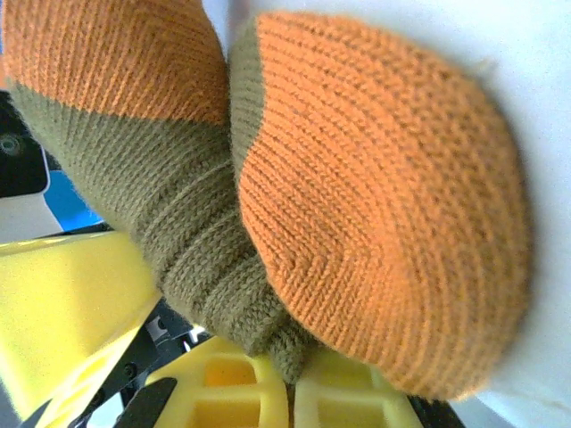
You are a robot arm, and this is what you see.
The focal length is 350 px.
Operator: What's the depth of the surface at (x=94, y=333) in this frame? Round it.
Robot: 3 inches.
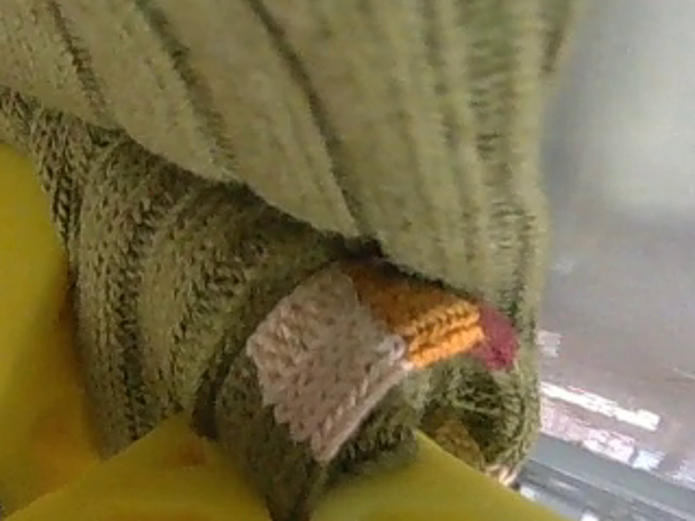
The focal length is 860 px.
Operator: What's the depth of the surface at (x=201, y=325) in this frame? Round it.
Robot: 3 inches.
